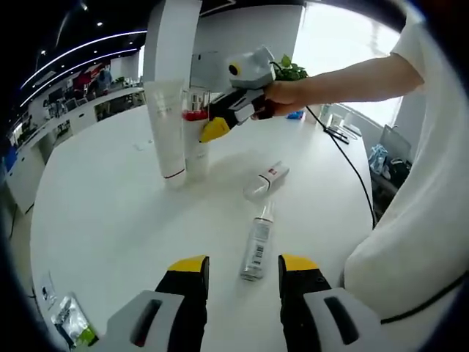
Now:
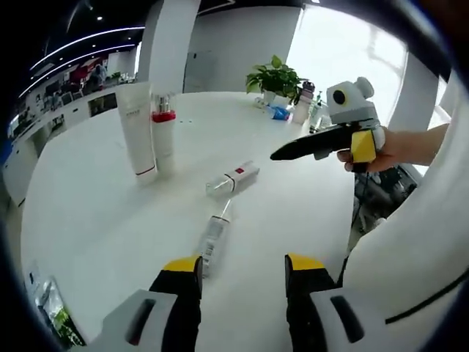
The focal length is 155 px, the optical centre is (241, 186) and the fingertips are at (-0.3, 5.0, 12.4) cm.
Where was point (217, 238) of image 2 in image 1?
[265, 239]
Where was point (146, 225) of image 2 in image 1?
[182, 232]
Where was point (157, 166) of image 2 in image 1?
[187, 169]
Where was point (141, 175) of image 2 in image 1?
[170, 178]
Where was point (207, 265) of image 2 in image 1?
[258, 267]
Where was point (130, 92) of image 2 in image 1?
[160, 89]
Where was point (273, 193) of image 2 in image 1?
[303, 192]
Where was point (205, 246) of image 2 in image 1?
[254, 247]
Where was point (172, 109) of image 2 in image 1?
[205, 108]
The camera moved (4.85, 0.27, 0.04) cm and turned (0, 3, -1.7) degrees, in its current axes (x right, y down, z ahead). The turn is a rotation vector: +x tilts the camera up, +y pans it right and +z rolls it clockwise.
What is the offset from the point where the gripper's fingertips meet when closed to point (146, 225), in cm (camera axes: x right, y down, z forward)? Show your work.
Same point in image 1: (182, 232)
Lens distortion: too large to triangulate
Depth ≈ 19.9 cm
Right of the camera ≈ -14.5 cm
Down from the camera ≈ 6.0 cm
Offset = (right, down, depth) - fingertips = (-14.5, 6.0, 19.9) - (-0.3, 5.0, 12.4) = (-14.2, 1.0, 7.5) cm
Would closing now pinch that exact spot? no
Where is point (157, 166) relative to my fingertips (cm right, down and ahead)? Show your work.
Same point in image 1: (187, 169)
Lens distortion: too large to triangulate
Depth ≈ 26.3 cm
Right of the camera ≈ -15.9 cm
Down from the camera ≈ -3.7 cm
Offset = (right, down, depth) - fingertips = (-15.9, -3.7, 26.3) - (-0.3, 5.0, 12.4) = (-15.6, -8.7, 13.9) cm
Would closing now pinch that exact spot? no
